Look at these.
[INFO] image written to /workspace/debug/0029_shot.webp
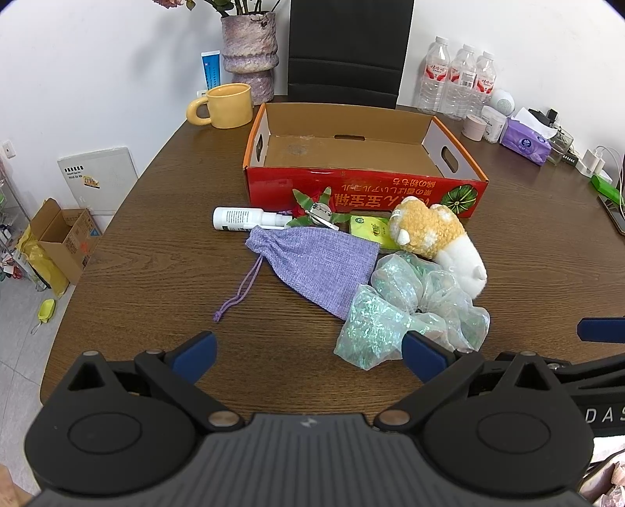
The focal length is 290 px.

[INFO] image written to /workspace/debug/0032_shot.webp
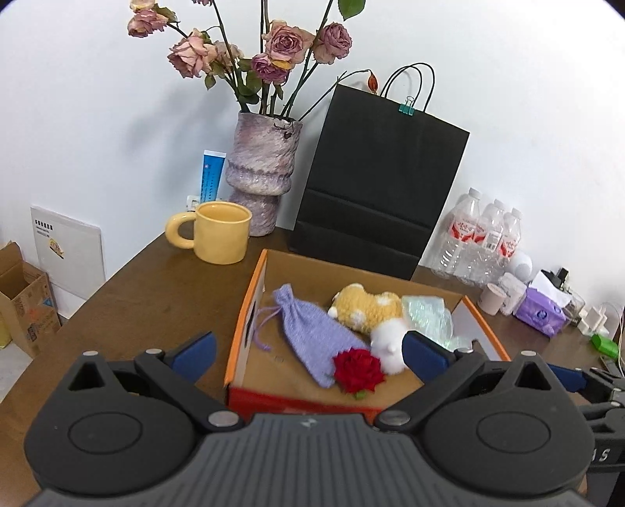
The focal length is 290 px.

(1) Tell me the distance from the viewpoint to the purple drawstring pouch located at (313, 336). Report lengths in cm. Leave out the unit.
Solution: 35.2
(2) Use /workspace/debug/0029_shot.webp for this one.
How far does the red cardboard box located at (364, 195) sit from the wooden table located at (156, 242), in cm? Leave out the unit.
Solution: 27.8
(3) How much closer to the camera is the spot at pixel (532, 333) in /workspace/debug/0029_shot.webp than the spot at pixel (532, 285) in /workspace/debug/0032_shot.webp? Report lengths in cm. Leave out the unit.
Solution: 30.1
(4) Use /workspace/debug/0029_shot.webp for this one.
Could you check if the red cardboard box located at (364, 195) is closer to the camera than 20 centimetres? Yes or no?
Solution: No
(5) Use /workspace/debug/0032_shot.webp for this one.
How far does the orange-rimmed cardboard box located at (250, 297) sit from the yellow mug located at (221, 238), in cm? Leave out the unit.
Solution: 18.2
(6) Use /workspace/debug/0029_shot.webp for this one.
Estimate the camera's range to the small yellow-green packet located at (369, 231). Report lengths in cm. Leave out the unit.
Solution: 34.0
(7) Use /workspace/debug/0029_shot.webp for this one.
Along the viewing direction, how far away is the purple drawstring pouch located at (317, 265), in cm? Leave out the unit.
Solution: 30.9
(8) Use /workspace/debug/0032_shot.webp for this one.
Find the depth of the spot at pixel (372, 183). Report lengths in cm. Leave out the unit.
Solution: 49.6
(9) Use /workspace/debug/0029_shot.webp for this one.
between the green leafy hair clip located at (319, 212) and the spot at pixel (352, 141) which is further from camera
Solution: spot at pixel (352, 141)
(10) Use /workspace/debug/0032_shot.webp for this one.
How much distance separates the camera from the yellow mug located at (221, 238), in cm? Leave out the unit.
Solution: 44.0
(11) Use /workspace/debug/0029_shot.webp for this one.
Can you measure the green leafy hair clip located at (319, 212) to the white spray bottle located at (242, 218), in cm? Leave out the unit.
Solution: 9.1
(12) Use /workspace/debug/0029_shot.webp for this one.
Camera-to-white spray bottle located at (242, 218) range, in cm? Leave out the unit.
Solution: 34.0
